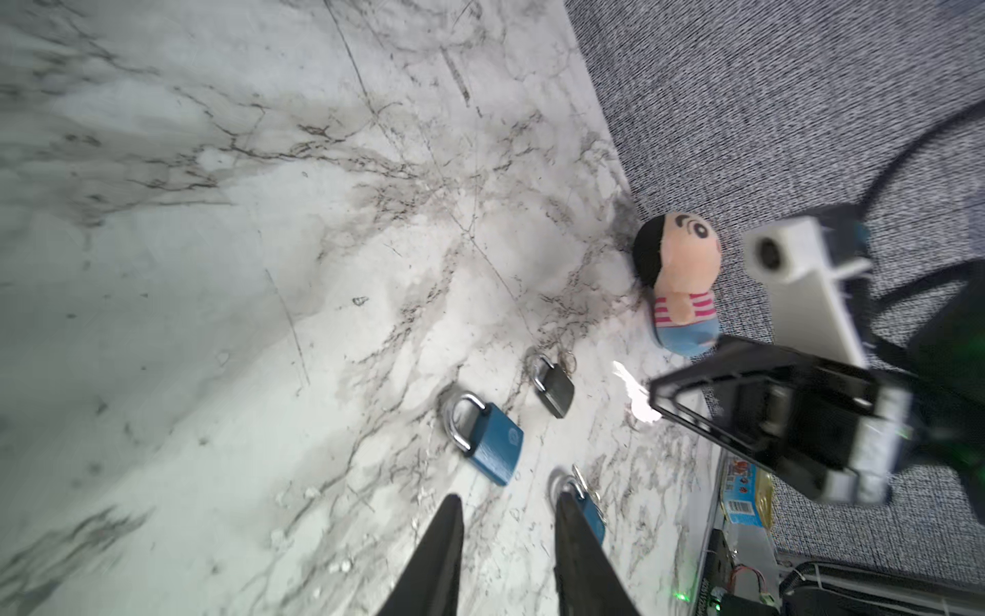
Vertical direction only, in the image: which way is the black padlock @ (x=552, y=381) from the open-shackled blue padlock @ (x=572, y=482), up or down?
Up
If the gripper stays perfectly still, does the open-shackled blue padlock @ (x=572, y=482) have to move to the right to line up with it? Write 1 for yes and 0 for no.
0
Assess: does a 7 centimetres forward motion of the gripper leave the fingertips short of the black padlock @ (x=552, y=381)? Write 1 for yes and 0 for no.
1
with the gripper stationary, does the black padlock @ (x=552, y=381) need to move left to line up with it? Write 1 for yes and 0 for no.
1
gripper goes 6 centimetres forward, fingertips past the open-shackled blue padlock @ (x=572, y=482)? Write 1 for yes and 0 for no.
0
